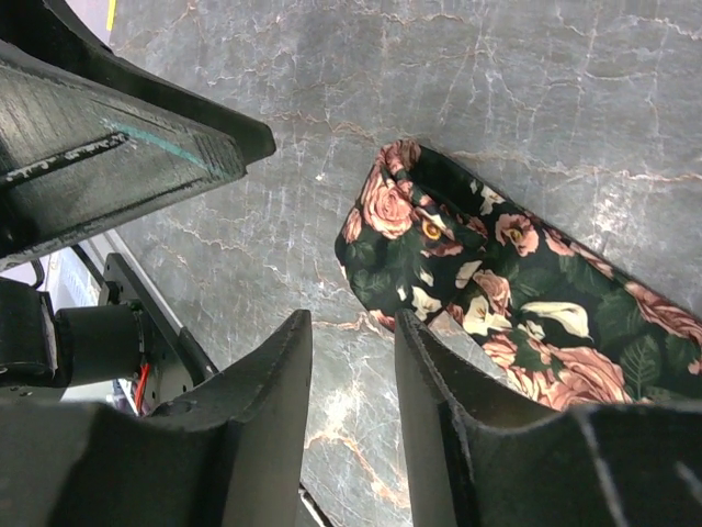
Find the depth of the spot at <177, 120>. Close to 14 centimetres.
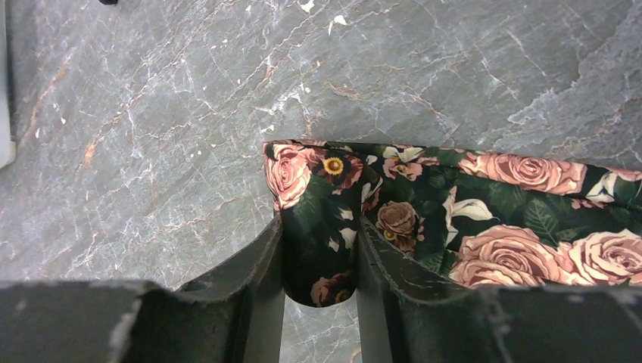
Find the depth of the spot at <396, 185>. Close to 15 centimetres.
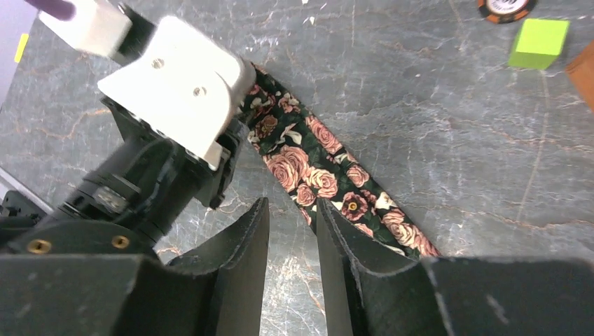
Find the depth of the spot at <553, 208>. Close to 21 centimetres.
